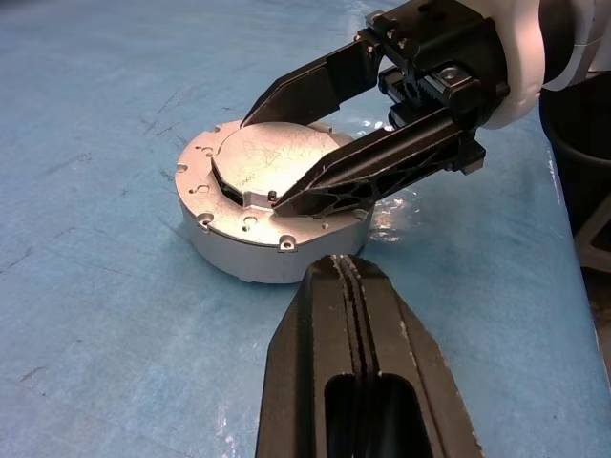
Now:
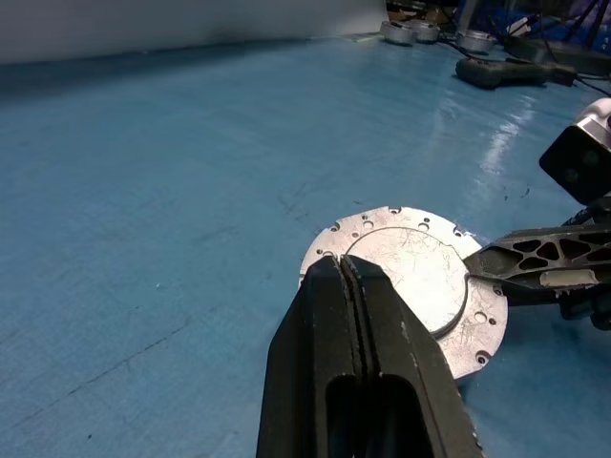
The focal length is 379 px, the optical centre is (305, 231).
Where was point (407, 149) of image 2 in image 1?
[286, 50]
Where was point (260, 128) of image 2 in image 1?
[121, 52]
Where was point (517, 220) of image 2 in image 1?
hidden
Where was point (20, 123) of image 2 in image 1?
out of view
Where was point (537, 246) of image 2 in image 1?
moved
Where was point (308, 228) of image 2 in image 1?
[171, 141]
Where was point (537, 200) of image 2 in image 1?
hidden
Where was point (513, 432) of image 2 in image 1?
hidden
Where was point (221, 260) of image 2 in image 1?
[69, 187]
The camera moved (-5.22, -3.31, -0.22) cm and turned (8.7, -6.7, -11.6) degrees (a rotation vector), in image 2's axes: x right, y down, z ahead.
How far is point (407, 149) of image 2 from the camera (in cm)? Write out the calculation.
Same point in image 1: (286, 50)
Lens distortion: small
Without the rotation = (286, 50) rotated by (-8.7, 6.7, 11.6) degrees = (359, 119)
Disparity in x = 359 - 407 = -48 px
Pixels from centre = 359 - 305 = 54 px
Depth = (focal length * move right - pixels from centre * move ahead) / disparity = (379 * (-5.22) - 54 * (-0.22)) / (-48) = (-1978.38 - (-11.88)) / (-48) = -1966.5 / (-48) = 41.0 cm
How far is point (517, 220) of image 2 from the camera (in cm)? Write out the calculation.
Same point in image 1: hidden, so can't triangulate
Depth ≈ 31.9 cm
